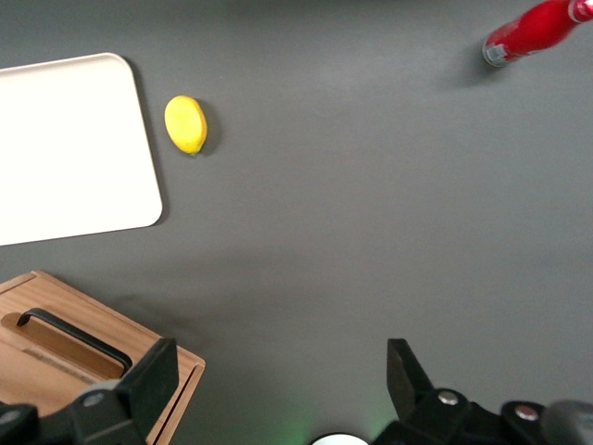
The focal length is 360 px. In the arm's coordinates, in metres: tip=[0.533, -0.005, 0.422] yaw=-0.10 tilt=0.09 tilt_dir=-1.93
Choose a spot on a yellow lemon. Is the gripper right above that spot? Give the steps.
Yellow lemon: pixel (186, 125)
Going straight down, the gripper lands at: (302, 198)
Offset right in the image ≈ -0.165 m
Offset up in the image ≈ 0.116 m
Image right, in the arm's axes = (cos(yaw), sin(yaw)) = (cos(-0.10), sin(-0.10)) = (0.995, -0.100)
Image up, in the arm's axes = (-sin(yaw), cos(yaw)) = (0.100, 0.995)
Move = offset right · image right + offset up · image up = -0.165 · (0.995, -0.100) + 0.116 · (0.100, 0.995) = (-0.153, 0.132) m
Goal = tip + move = (0.533, -0.005) + (-0.153, 0.132) = (0.380, 0.127) m
Distance to move = √((-0.153)² + 0.132²) = 0.202 m
Lined up (within 0.02 m)? 0.202 ≥ 0.02, so no
